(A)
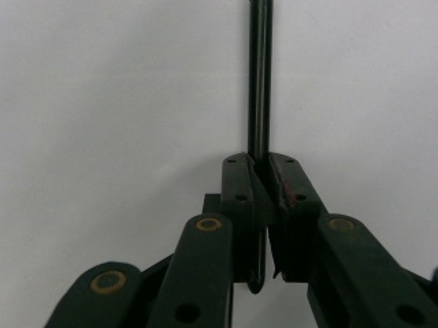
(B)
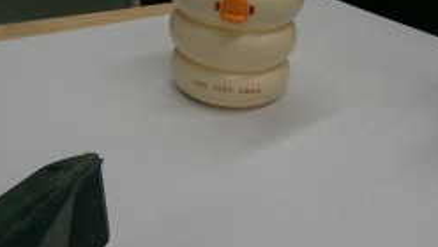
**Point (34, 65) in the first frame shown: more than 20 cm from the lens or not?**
nope

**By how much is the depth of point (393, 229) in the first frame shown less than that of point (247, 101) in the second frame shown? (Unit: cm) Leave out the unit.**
19.3

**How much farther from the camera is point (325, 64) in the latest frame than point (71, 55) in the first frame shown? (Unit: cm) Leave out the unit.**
31.0

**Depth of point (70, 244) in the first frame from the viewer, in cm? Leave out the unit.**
11.3

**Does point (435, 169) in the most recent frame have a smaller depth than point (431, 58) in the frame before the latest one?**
nope

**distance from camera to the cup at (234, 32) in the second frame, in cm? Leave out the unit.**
27.8

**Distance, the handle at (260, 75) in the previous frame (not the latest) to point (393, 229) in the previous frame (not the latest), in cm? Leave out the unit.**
7.7

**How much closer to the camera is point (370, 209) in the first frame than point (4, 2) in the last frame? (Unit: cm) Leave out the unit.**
148.2

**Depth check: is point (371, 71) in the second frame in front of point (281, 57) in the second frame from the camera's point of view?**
nope

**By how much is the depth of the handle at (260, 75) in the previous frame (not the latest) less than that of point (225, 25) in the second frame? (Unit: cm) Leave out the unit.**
17.1

